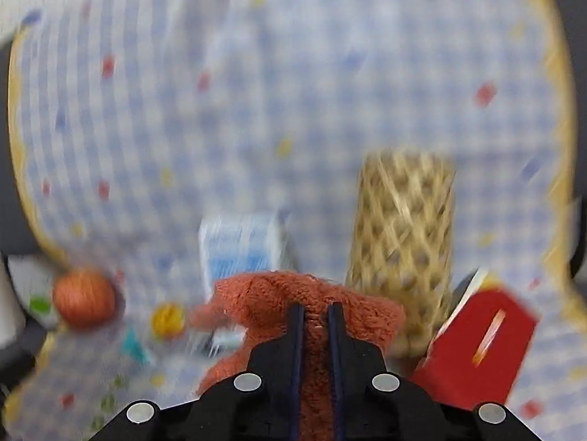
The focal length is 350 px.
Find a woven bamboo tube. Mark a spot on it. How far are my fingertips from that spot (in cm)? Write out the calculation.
Where the fingertips would meet: pixel (317, 323), depth ≈ 12.9 cm
Woven bamboo tube: pixel (401, 247), depth ≈ 23.4 cm
Ahead = object depth - fingertip depth = 23.4 - 12.9 = 10.5 cm
Right of the fingertips ≈ 6.0 cm
Down from the fingertips ≈ -2.3 cm
Straight-line distance = sqrt(ahead^2 + right^2 + down^2) = sqrt(10.5^2 + 6.0^2 + (-2.3)^2) = 12.3 cm
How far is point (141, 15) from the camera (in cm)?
23.8
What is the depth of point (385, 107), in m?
0.274
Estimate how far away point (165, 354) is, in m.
0.276
